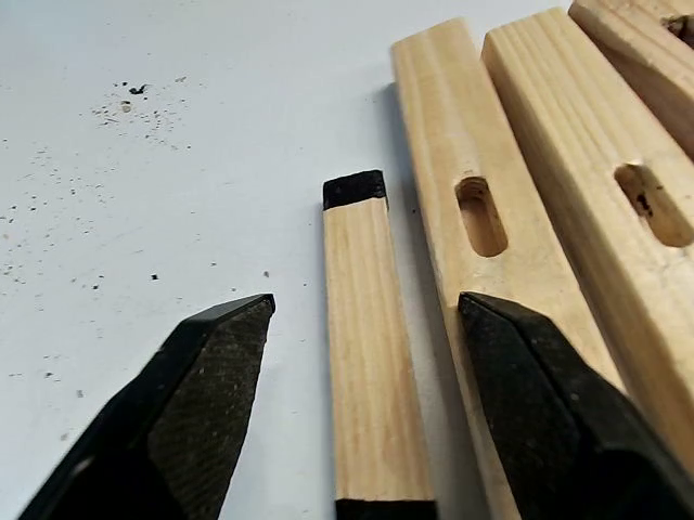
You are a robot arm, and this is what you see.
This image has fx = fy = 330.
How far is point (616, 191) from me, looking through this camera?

About 3.9 inches.

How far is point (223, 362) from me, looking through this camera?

About 2.8 inches.

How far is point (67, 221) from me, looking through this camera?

About 6.6 inches.

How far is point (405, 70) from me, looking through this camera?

About 6.0 inches.

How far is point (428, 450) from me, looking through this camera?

About 3.8 inches.

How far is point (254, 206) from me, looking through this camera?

About 6.1 inches.

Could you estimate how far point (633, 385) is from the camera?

About 3.4 inches from the camera.

